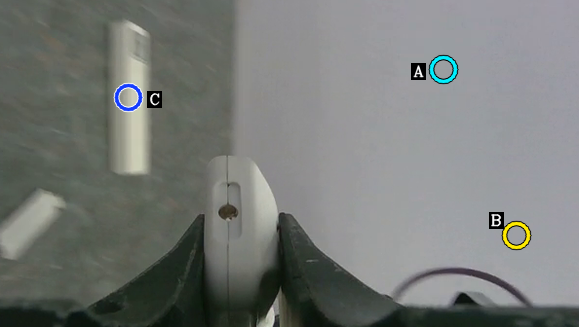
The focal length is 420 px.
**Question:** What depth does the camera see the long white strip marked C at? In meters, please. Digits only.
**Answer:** 0.398

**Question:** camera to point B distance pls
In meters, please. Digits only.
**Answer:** 0.744

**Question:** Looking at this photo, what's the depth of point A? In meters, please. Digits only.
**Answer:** 0.776

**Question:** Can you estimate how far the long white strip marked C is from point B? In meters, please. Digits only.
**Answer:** 0.667

